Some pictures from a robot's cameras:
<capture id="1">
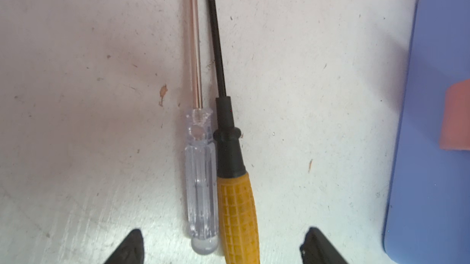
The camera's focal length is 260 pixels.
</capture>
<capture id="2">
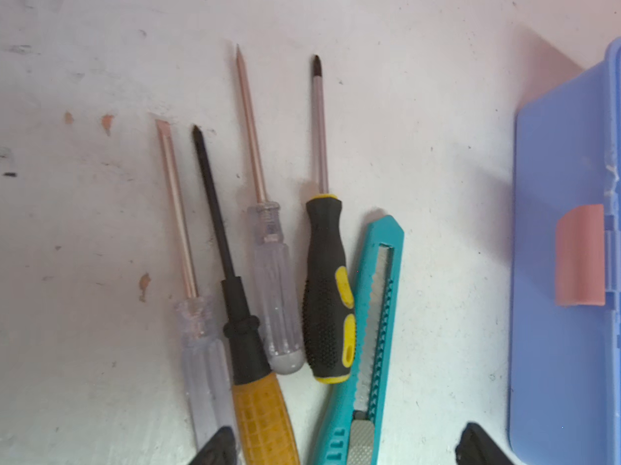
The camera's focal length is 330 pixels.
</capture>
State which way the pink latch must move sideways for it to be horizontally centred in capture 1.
left
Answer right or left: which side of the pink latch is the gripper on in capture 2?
left
